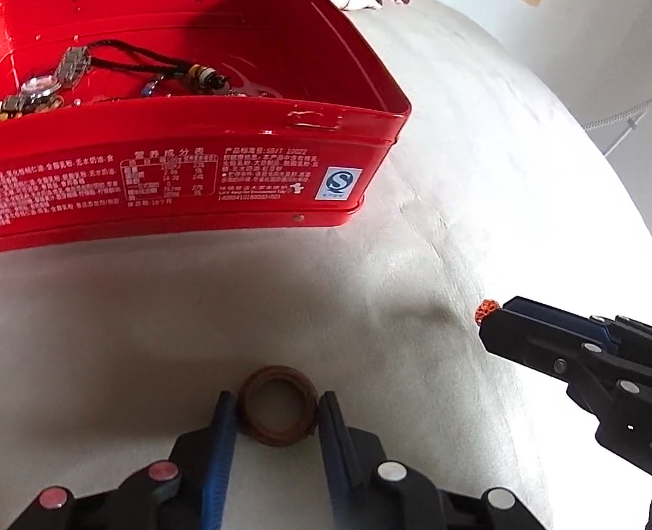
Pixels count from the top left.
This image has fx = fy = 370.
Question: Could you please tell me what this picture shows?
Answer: A black gripper holds a brown ring above a pale, silvery covered surface, near an open red container with a watch and other jewellery inside, while another black gripper reaches in from the right.

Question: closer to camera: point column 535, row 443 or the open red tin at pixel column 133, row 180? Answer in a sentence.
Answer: The open red tin at pixel column 133, row 180 is closest.

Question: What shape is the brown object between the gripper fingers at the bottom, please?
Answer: A round ring

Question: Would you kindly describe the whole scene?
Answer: An open red container printed with white Chinese text sits on a pale, shiny covering, with a metal watch and a dark cord with beads inside it. At the bottom, two black gripper fingers hold a brown ring between their tips. On the right, another black gripper has a small orange-red textured object at its tip.

